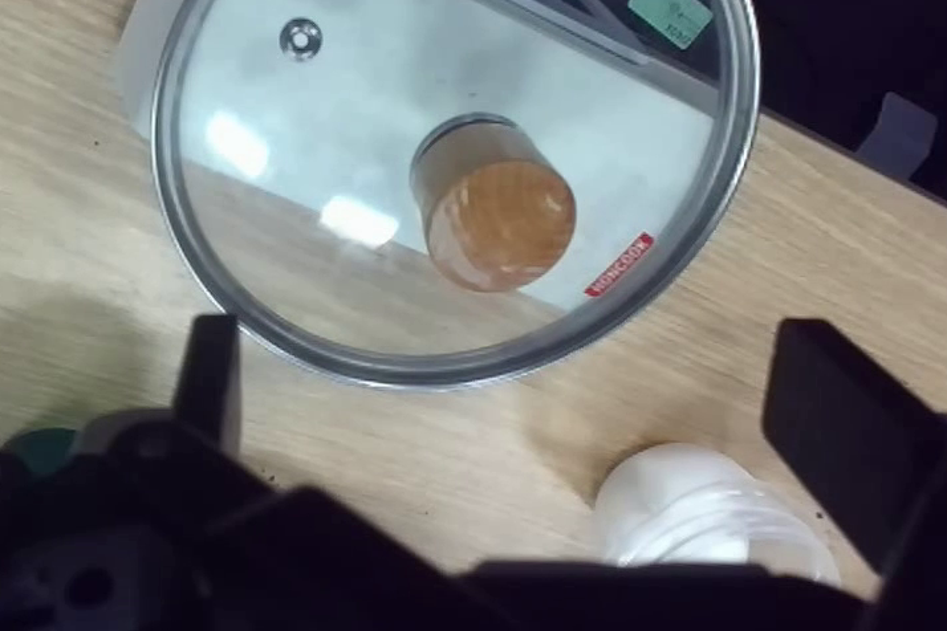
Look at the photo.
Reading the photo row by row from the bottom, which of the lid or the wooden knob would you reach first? The wooden knob.
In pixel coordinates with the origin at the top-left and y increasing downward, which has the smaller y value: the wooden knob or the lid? The lid.
